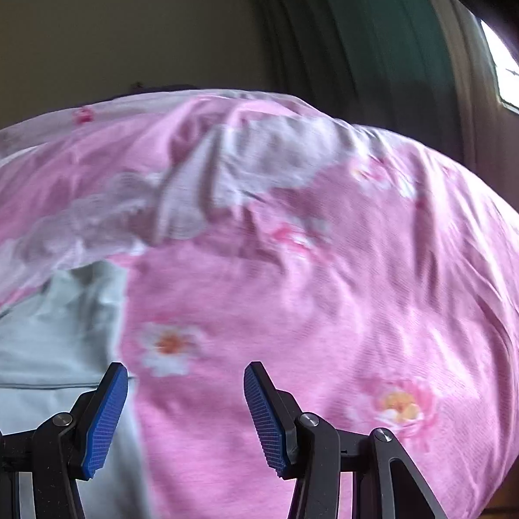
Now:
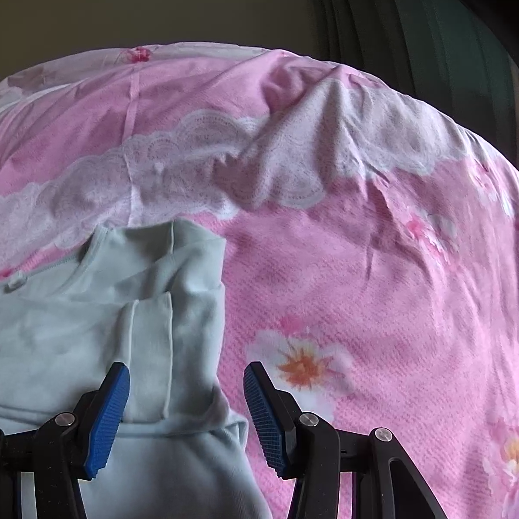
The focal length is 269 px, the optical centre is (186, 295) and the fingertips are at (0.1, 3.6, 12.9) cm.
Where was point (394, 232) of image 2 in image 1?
[255, 242]
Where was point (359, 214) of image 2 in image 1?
[231, 234]
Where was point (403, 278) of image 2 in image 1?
[257, 275]
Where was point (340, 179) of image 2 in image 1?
[217, 210]
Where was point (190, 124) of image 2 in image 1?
[113, 186]
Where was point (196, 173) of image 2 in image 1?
[116, 224]
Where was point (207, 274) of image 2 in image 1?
[113, 292]
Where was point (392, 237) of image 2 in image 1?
[254, 246]
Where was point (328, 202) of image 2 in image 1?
[208, 230]
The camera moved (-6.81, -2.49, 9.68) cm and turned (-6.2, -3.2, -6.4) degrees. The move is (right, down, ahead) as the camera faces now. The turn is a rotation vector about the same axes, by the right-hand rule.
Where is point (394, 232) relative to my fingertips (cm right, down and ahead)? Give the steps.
Same point in image 1: (255, 242)
Lens distortion: too large to triangulate
Depth ≈ 16.1 cm
Right of the camera ≈ 16.4 cm
Down from the camera ≈ -5.0 cm
From the fingertips = (right, down, depth) − fingertips = (16.4, -5.0, 16.1) − (0.1, 3.6, 12.9) = (16.3, -8.6, 3.2) cm
Between the fingers? no
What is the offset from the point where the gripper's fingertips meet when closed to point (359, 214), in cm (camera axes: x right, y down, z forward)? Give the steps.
Same point in image 1: (231, 234)
Lens distortion: too large to triangulate
Depth ≈ 18.1 cm
Right of the camera ≈ 14.3 cm
Down from the camera ≈ -6.7 cm
From the fingertips = (right, down, depth) − fingertips = (14.3, -6.7, 18.1) − (0.1, 3.6, 12.9) = (14.2, -10.3, 5.2) cm
Between the fingers? no
